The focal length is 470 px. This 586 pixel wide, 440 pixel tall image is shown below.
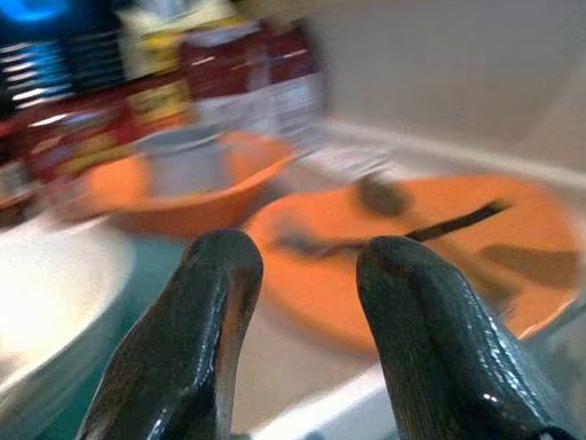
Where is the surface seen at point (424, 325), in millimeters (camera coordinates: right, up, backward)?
(19, -16, -70)

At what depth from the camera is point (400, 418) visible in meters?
0.087

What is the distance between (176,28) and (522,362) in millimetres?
652

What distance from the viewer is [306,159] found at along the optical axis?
1.799ft

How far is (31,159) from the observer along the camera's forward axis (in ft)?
1.451

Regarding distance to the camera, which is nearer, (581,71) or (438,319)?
(438,319)

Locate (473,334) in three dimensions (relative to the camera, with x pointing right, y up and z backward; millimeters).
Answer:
(24, -15, -65)

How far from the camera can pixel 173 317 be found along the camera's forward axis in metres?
0.068

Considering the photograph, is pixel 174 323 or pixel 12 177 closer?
pixel 174 323

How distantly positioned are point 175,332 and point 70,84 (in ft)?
2.051

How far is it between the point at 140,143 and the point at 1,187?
0.179m

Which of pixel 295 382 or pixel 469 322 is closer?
pixel 469 322

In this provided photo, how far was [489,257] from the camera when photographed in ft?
0.994

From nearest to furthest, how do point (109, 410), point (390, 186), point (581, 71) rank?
point (109, 410) → point (581, 71) → point (390, 186)

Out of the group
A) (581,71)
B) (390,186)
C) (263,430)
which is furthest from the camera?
(390,186)

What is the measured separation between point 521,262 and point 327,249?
0.400 feet

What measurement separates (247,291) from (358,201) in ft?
1.047

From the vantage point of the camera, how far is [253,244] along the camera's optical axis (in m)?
0.092

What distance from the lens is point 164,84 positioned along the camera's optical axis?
48.8cm

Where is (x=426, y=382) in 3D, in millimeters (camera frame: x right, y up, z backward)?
(19, -23, -69)

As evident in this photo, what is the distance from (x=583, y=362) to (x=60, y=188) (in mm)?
488

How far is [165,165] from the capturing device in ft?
1.241

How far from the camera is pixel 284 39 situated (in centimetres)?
53.0
